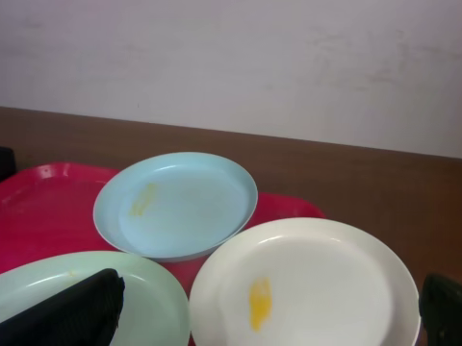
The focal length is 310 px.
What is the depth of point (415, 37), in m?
0.518
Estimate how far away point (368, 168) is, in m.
0.535
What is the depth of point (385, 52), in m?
0.533
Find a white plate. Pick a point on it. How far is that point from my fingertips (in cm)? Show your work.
Where the fingertips would meet: at (268, 286), depth ≈ 9.5 cm
White plate: at (303, 284), depth ≈ 28.6 cm
Forward = object depth − fingertip depth = 28.6 − 9.5 = 19.1 cm
Right of the fingertips ≈ 3.1 cm
Down from the fingertips ≈ 6.8 cm
Straight-line distance = √(forward² + right² + down²) = √(19.1² + 3.1² + 6.8²) = 20.5 cm
